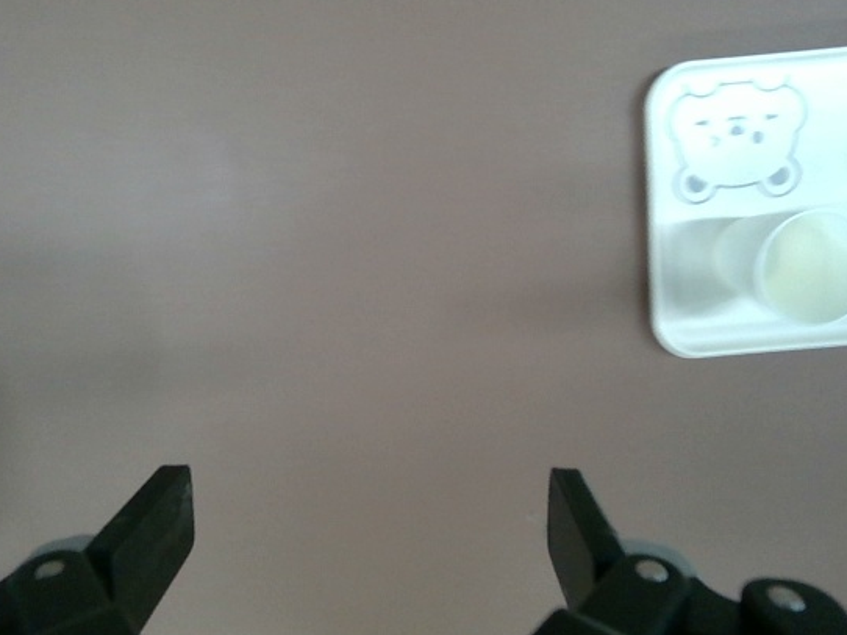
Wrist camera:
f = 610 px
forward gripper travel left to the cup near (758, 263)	0.254 m.
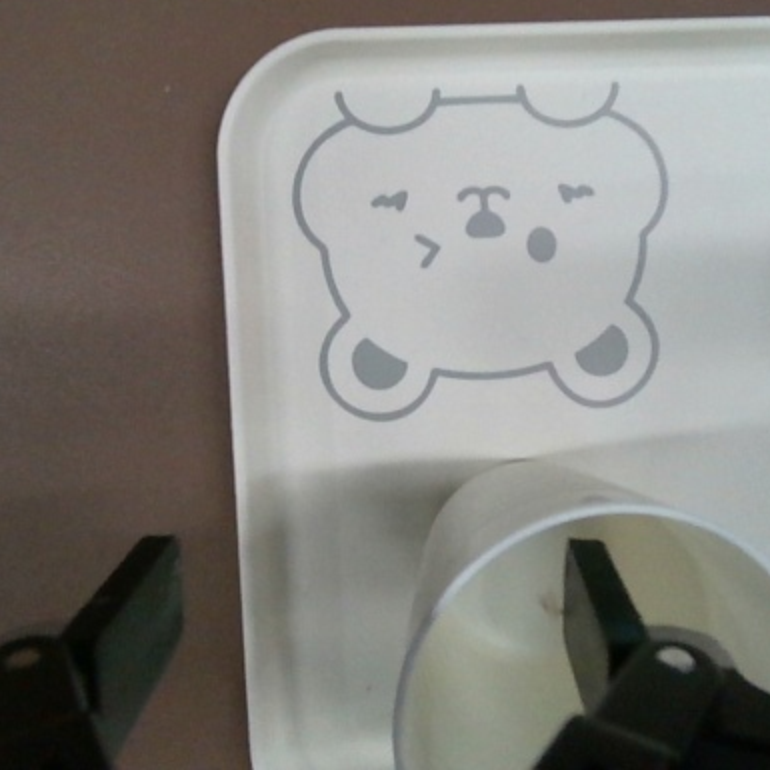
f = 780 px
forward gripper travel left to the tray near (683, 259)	0.060 m.
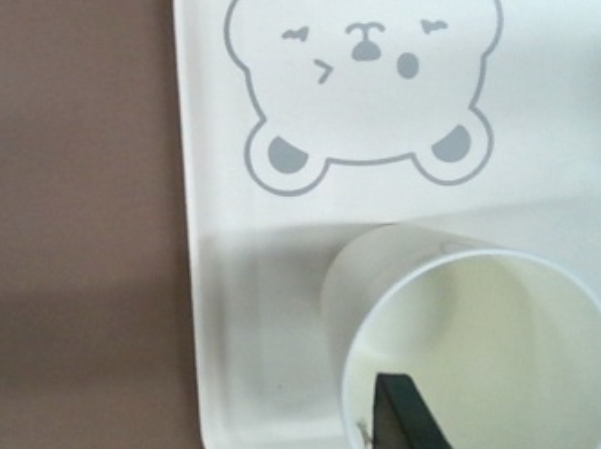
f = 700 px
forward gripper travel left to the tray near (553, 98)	0.106 m.
